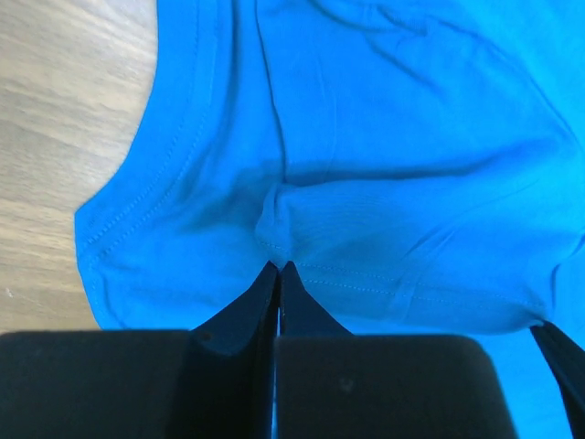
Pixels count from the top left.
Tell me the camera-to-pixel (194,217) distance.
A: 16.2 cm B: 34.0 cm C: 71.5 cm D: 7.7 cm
A
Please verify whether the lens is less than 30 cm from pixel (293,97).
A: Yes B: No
A
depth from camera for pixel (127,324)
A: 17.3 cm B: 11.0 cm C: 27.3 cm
A
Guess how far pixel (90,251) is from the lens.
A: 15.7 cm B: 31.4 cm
A
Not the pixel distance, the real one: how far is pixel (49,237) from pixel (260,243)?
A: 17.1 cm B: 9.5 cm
B
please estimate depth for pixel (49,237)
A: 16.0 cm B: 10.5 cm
A
